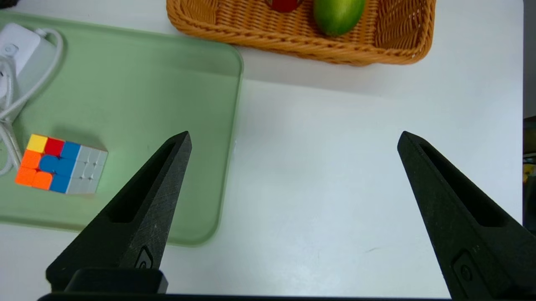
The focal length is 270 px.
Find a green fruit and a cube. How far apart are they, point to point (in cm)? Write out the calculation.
Green fruit: at (337, 13), depth ≈ 32.1 cm
Cube: at (62, 164), depth ≈ 29.0 cm
Gap in the image plane ≈ 35.3 cm
Depth gap = 32.1 - 29.0 = 3.1 cm
Straight-line distance = √(gap in the image plane² + depth gap²) = √(35.3² + 3.1²) = 35.4 cm
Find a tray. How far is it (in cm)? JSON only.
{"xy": [144, 86], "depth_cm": 36.3}
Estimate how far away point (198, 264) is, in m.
0.337
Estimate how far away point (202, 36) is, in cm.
29.3
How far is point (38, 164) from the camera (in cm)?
28.9
